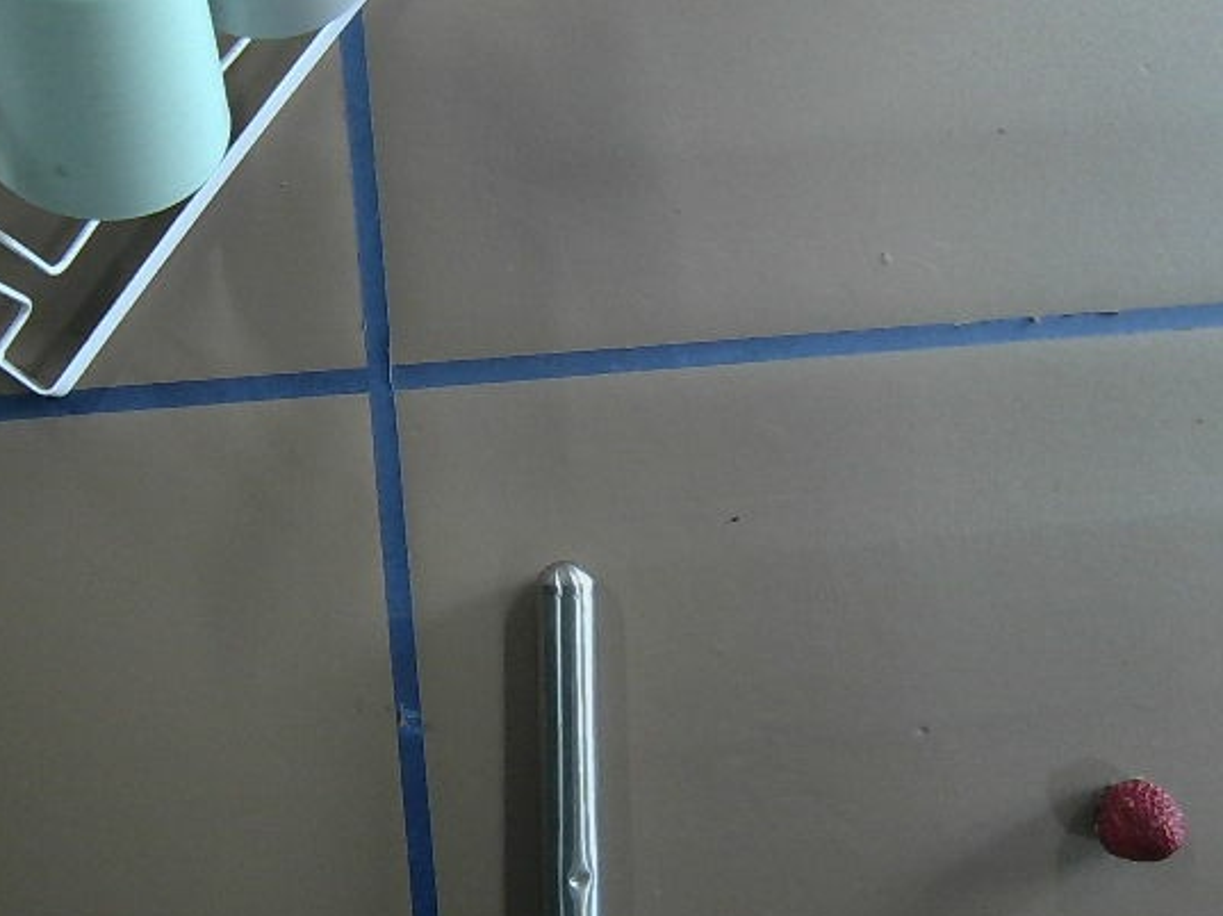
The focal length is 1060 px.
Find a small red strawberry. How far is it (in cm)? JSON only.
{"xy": [1139, 819], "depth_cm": 40.9}
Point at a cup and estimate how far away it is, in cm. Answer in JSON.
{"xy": [92, 60], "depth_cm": 27.4}
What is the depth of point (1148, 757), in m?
0.432
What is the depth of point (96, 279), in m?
0.404
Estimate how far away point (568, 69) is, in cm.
41.7
